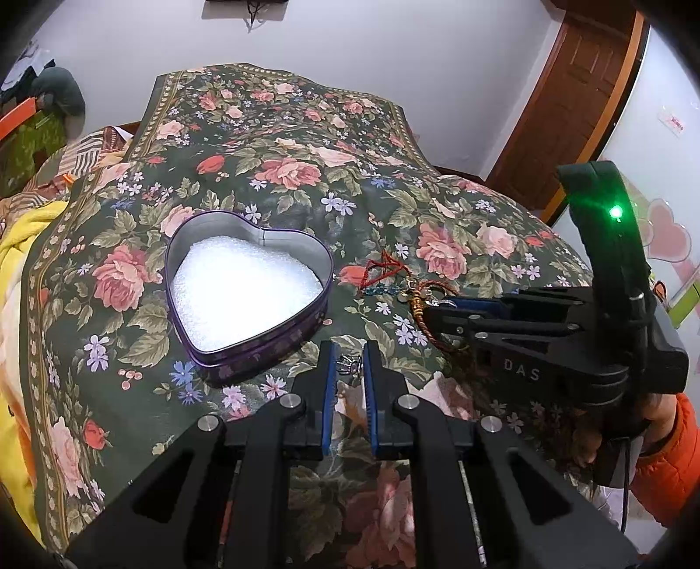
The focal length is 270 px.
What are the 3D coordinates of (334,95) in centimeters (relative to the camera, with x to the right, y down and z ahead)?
(-5.0, -53.5, 63.5)

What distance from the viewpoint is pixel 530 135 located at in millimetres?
1507

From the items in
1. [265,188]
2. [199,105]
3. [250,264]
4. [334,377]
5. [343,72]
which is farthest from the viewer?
[343,72]

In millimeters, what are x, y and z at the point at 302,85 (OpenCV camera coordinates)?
(-138, -555, 600)

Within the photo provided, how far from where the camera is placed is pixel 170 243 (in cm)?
12.8

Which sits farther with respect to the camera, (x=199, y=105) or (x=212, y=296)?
(x=199, y=105)

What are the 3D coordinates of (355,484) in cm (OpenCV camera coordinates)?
(0.2, 9.8, 10.4)

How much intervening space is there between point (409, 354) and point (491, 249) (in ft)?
0.469

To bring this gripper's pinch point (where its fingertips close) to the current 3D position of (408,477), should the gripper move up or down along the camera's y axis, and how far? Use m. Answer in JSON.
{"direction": "down", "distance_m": 0.070}

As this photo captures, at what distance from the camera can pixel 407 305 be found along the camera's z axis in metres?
0.200

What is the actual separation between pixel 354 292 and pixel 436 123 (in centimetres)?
192.0

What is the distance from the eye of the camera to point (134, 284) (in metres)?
0.134

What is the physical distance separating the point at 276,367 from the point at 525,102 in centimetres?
245.6

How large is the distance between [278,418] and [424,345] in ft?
0.417

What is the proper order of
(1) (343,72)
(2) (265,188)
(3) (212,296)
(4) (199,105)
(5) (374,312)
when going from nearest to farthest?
(3) (212,296) → (5) (374,312) → (2) (265,188) → (4) (199,105) → (1) (343,72)

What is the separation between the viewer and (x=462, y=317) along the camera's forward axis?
0.159 m

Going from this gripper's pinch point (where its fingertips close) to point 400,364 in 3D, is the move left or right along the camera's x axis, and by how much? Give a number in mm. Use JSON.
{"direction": "right", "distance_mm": 31}

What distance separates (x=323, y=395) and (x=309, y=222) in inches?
5.92

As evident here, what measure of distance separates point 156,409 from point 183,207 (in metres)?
0.162

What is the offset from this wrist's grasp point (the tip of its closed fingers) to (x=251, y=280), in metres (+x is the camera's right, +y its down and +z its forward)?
(-0.057, -0.036, 0.015)

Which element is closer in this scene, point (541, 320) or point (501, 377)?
point (501, 377)

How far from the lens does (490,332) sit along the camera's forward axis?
4.92 inches

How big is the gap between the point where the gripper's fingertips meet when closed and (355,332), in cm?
3.6

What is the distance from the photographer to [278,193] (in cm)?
20.6

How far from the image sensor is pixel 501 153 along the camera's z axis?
1.820 metres

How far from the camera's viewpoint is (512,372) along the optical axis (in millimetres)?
100

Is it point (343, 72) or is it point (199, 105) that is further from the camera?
point (343, 72)
